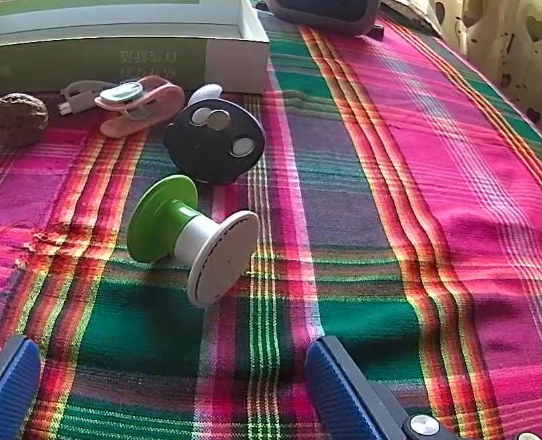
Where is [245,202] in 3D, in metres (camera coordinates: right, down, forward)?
(-0.011, -0.007, 0.174)

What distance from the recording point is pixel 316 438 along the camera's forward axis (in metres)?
0.105

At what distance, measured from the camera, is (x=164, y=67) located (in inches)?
8.82

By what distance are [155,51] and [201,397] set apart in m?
0.189

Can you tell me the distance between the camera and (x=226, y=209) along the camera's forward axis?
0.555ft

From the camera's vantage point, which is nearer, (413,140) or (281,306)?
(281,306)

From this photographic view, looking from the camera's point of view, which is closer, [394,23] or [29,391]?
[29,391]

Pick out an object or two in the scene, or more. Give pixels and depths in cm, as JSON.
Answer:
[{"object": "empty green-and-white box", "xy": [99, 61], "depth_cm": 21.3}, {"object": "green-and-white spool", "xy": [191, 247], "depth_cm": 12.1}]

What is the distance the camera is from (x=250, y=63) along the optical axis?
0.230 meters

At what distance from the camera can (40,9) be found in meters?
0.299

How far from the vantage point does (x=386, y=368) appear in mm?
127

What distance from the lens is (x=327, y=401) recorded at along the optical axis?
0.327 ft

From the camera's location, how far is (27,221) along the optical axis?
0.145 meters

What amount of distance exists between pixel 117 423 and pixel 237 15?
1.121 ft

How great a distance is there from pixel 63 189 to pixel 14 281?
5.2cm

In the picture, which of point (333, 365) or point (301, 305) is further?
point (301, 305)

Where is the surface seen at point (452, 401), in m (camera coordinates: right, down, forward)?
(0.065, 0.059, 0.121)

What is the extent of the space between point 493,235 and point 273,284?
4.88 inches
